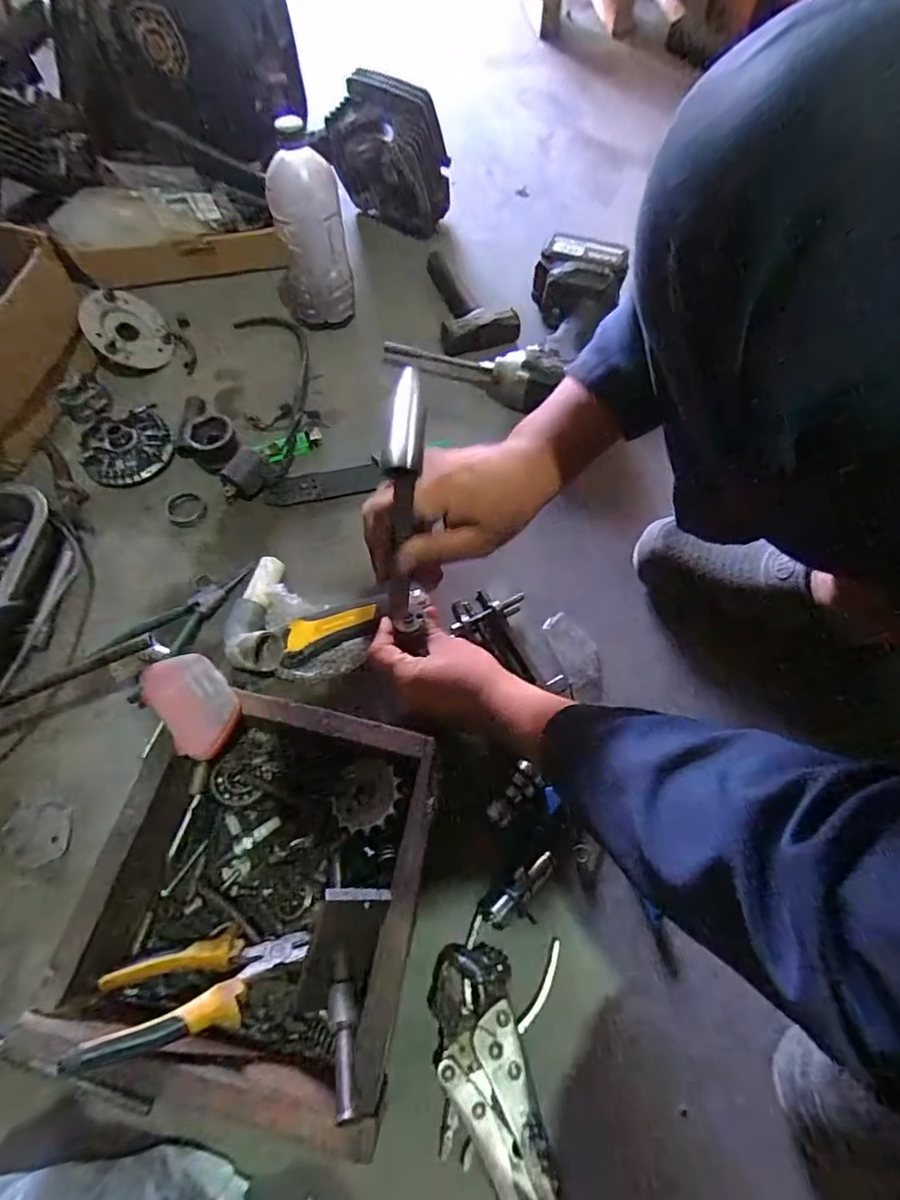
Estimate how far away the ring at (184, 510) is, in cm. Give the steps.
Opposite edges: (166, 510), (207, 510)
Real span ≈ 4.6 cm
Apparent span = 207 - 166 = 41 px
Focal length ≈ 550 px
Depth = focal length · real span / apparent span = 550 · 4.6 / 41 = 61.7 cm
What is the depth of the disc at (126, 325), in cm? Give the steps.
Opposite edges: (81, 330), (171, 330)
Real span ≈ 11.5 cm
Apparent span = 171 - 81 = 90 px
Depth = focal length · real span / apparent span = 550 · 11.5 / 90 = 70.3 cm
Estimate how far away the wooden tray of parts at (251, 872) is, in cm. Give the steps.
Opposite edges: (292, 700), (189, 1108)
Real span ≈ 31.6 cm
Apparent span = √((292 - 189)² + (1108 - 700)²) = 421 px
Depth = focal length · real span / apparent span = 550 · 31.6 / 421 = 41.3 cm
